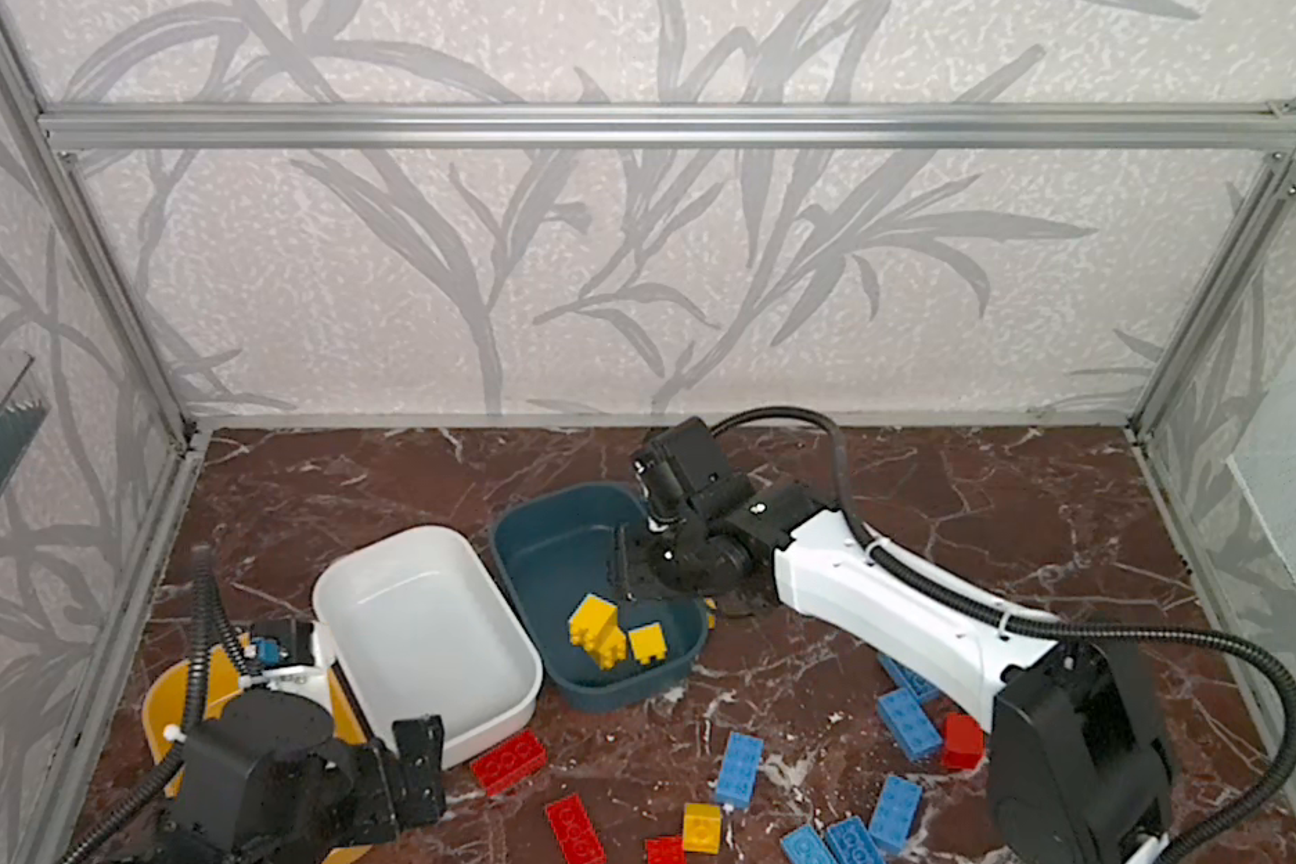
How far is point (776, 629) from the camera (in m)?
1.051
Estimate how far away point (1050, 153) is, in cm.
101.5
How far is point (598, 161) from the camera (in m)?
1.013
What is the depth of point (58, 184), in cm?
98.2
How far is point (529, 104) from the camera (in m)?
0.965
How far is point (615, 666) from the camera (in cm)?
100.8
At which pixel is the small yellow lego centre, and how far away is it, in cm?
(701, 834), 89.6 cm
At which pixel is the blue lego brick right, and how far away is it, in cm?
(893, 819), 90.3 cm
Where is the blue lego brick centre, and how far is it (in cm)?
(741, 770), 93.5 cm
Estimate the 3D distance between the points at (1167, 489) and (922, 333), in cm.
35.6
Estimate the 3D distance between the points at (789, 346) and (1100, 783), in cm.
73.2
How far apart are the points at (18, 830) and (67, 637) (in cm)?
19.1
